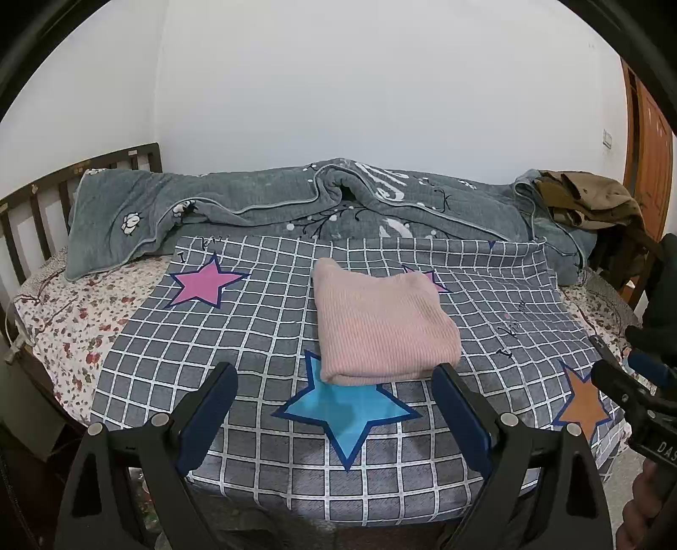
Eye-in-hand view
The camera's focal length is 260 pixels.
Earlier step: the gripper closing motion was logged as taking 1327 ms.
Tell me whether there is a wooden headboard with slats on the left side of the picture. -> Yes, a dark wooden headboard with slats is on the left.
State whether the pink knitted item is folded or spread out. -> The pink knitted item is folded.
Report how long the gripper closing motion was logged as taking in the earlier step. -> The gripper closing motion was logged as taking 1327 ms.
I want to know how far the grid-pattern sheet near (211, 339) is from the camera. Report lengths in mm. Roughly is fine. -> From the viewpoint of this photo, the grid-pattern sheet near (211, 339) is 371 mm away.
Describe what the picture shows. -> A gripper with two dark jaws is held in front of a bed covered with a grey grid-pattern sheet with stars, with a pink knitted item lying on it and a grey-green blanket along the wall.
